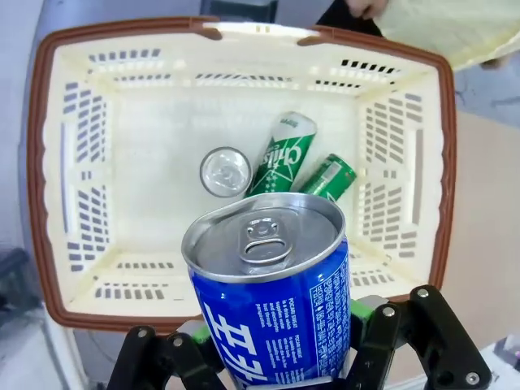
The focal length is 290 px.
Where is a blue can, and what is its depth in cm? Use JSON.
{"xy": [266, 256], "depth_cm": 8.9}
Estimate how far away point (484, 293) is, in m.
0.535
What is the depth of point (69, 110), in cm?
23.7
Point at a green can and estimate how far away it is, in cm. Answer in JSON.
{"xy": [335, 175], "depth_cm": 38.7}
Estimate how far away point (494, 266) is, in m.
0.529
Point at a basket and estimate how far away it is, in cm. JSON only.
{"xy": [134, 97], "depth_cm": 37.7}
